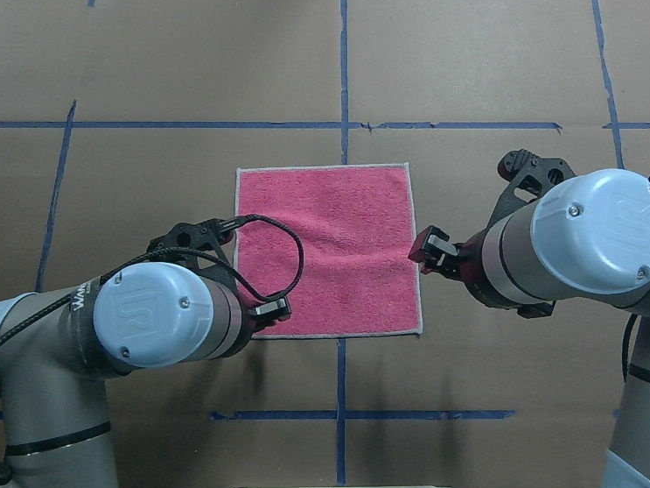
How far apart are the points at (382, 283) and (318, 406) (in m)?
0.175
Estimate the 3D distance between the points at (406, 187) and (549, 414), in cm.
34.5
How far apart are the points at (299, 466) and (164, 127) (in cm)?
50.2
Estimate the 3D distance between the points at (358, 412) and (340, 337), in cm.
9.3
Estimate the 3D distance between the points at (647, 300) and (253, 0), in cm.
77.8
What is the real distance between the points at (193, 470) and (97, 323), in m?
0.370
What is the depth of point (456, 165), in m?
0.882
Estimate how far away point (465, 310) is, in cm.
80.3
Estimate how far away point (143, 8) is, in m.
0.972
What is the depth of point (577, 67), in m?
0.936
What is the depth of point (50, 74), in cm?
93.0
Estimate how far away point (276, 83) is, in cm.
92.7
